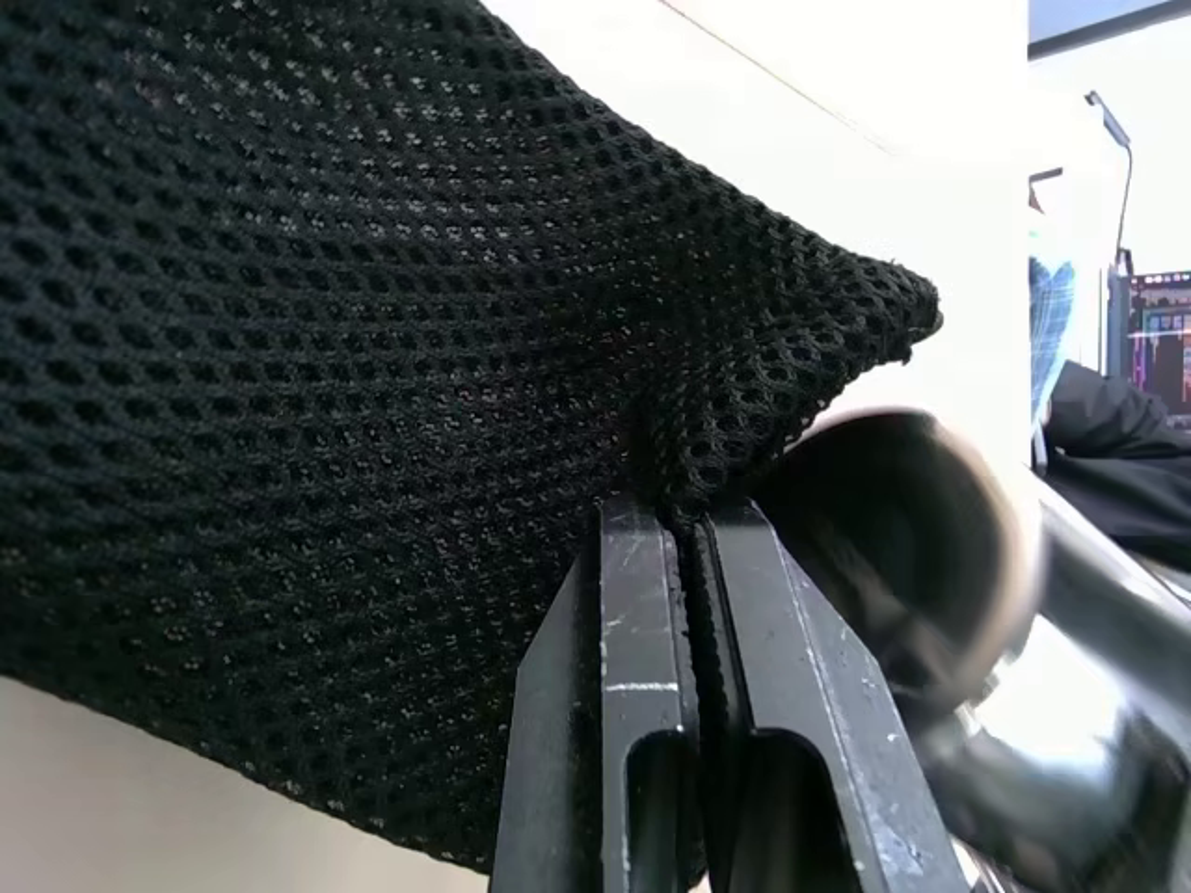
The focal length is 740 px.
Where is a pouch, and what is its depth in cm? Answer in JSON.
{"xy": [373, 373], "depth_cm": 9.0}
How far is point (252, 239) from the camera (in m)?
0.084
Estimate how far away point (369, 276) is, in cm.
9.1
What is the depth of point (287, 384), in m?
0.083
